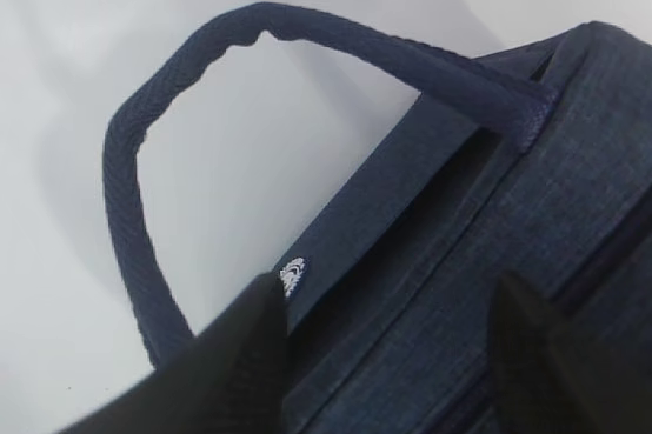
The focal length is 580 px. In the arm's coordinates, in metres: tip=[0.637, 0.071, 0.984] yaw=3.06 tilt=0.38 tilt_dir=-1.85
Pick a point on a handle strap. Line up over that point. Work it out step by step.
Handle strap: pixel (509, 104)
Going straight down, the gripper lands at: (377, 293)
Offset right in the image ≈ 0.033 m
Offset up in the image ≈ 0.050 m
Image right, in the arm's axes = (cos(yaw), sin(yaw)) = (cos(3.06), sin(3.06)) = (-0.997, 0.082)
Image up, in the arm's axes = (-sin(yaw), cos(yaw)) = (-0.082, -0.997)
Move = offset right × image right + offset up × image up = 0.033 × (-0.997, 0.082) + 0.050 × (-0.082, -0.997) = (-0.037, -0.047) m
Goal = tip + move = (0.637, 0.071) + (-0.037, -0.047) = (0.600, 0.024) m
Distance to move = √((-0.037)² + (-0.047)²) = 0.060 m
Lined up to begin with (within 0.02 m)? 0.060 ≥ 0.02, so no
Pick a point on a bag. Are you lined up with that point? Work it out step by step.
Bag: pixel (573, 161)
Going straight down, the gripper lands at: (377, 293)
Offset right in the image ≈ 0.049 m
Offset up in the image ≈ 0.035 m
Image right, in the arm's axes = (cos(yaw), sin(yaw)) = (cos(3.06), sin(3.06)) = (-0.997, 0.082)
Image up, in the arm's axes = (-sin(yaw), cos(yaw)) = (-0.082, -0.997)
Move = offset right × image right + offset up × image up = 0.049 × (-0.997, 0.082) + 0.035 × (-0.082, -0.997) = (-0.052, -0.031) m
Goal = tip + move = (0.637, 0.071) + (-0.052, -0.031) = (0.585, 0.040) m
Distance to move = √((-0.052)² + (-0.031)²) = 0.061 m
Lined up (within 0.02 m)? 0.061 ≥ 0.02, so no
